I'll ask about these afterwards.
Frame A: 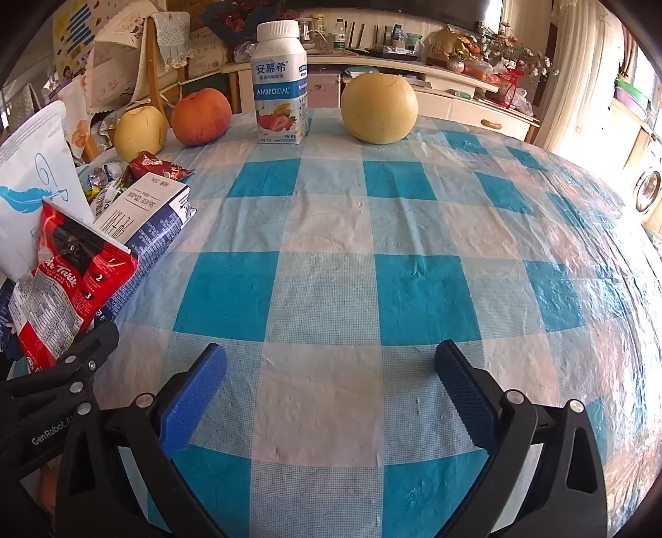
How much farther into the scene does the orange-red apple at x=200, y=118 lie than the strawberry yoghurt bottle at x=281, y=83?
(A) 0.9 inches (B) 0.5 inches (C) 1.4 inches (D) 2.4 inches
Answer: (C) 1.4 inches
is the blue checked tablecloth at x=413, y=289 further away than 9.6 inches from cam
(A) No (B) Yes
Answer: (A) No
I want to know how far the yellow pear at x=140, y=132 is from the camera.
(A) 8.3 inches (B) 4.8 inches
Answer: (A) 8.3 inches
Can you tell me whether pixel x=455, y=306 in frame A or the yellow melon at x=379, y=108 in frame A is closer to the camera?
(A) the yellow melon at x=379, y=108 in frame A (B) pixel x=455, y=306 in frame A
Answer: (B) pixel x=455, y=306 in frame A
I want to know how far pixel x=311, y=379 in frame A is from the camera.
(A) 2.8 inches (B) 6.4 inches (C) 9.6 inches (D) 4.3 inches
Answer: (D) 4.3 inches
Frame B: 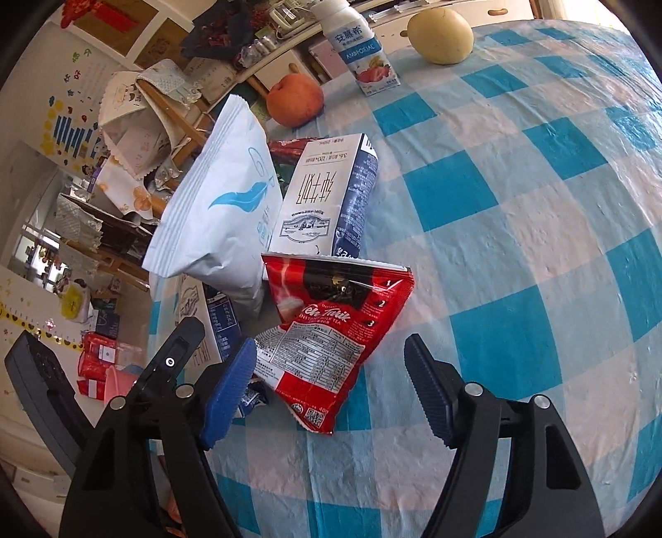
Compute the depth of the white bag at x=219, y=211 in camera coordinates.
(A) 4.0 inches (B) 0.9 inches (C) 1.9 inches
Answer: (A) 4.0 inches
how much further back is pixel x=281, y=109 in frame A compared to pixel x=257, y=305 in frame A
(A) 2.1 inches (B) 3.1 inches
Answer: (B) 3.1 inches
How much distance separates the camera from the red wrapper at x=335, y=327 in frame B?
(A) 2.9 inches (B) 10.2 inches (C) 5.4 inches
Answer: (C) 5.4 inches
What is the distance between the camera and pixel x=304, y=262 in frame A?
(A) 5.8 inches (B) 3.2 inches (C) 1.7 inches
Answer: (A) 5.8 inches
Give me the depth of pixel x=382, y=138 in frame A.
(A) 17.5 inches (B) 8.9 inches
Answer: (B) 8.9 inches
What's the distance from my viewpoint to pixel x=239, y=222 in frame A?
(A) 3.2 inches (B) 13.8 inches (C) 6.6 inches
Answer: (C) 6.6 inches
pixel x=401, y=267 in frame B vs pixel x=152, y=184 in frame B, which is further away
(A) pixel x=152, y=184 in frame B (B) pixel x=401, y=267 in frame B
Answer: (A) pixel x=152, y=184 in frame B
